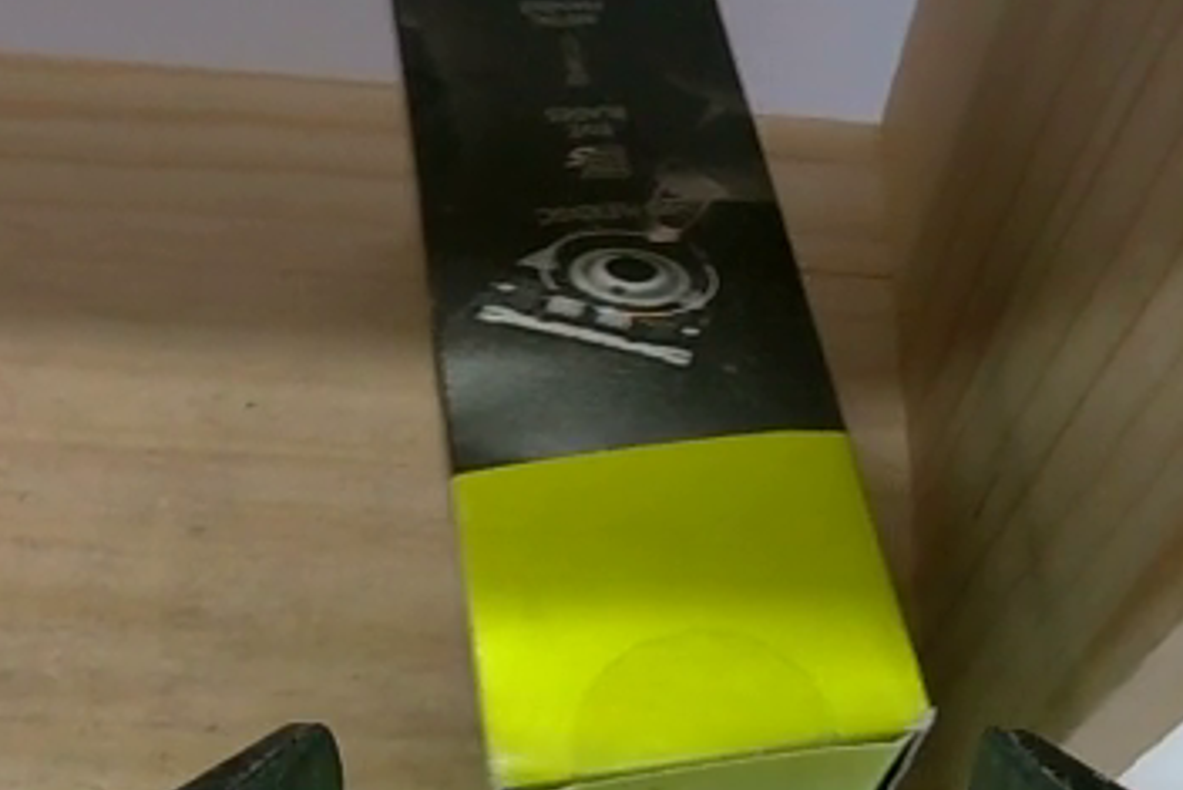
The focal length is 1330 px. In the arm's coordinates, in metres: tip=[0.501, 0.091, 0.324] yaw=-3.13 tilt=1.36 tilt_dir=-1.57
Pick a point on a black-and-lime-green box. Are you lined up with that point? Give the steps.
Black-and-lime-green box: pixel (697, 663)
Where the gripper would land, going straight down: (626, 756)
Offset right in the image ≈ 0.009 m
Offset up in the image ≈ 0.012 m
Image right, in the arm's axes = (cos(yaw), sin(yaw)) = (cos(-3.13), sin(-3.13)) = (-1.000, -0.012)
Image up, in the arm's axes = (-sin(yaw), cos(yaw)) = (0.012, -1.000)
Move = offset right × image right + offset up × image up = 0.009 × (-1.000, -0.012) + 0.012 × (0.012, -1.000) = (-0.009, -0.012) m
Target = tip + move = (0.501, 0.091) + (-0.009, -0.012) = (0.492, 0.079) m
Length of the move = √((-0.009)² + (-0.012)²) = 0.015 m
Lined up (within 0.02 m)? 0.015 < 0.02, so yes
